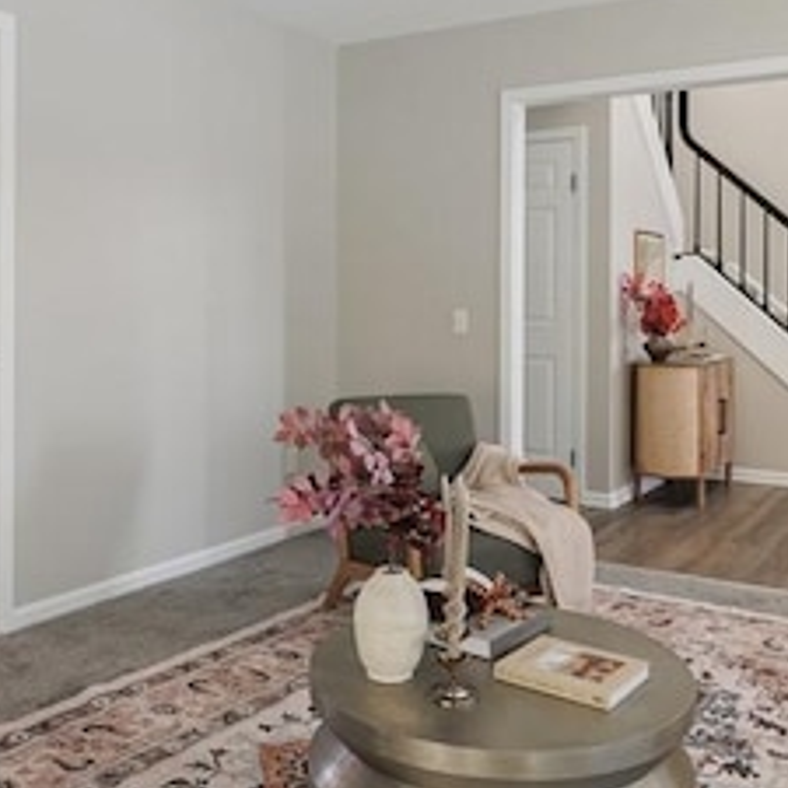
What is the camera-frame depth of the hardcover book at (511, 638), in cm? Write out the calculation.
Edge pixels: (463, 654), (548, 614)
Actual size across the line of sight ≈ 20.0 cm
Apparent size = sqrt((548 - 463)^2 + (654 - 614)^2) = 94 px
Focal length ≈ 970 px
Depth = focal length * actual size / apparent size = 970 * 20.0 / 94 = 206.4 cm
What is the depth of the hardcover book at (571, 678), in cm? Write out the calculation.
Edge pixels: (505, 656), (637, 690)
Actual size across the line of sight ≈ 26.4 cm
Apparent size = sqrt((637 - 505)^2 + (690 - 656)^2) = 136 px
Depth = focal length * actual size / apparent size = 970 * 26.4 / 136 = 188.3 cm
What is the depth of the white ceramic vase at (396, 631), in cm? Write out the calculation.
Edge pixels: (391, 565), (391, 684)
Actual size across the line of sight ≈ 22.8 cm
Apparent size = 684 - 565 = 119 px
Depth = focal length * actual size / apparent size = 970 * 22.8 / 119 = 185.8 cm
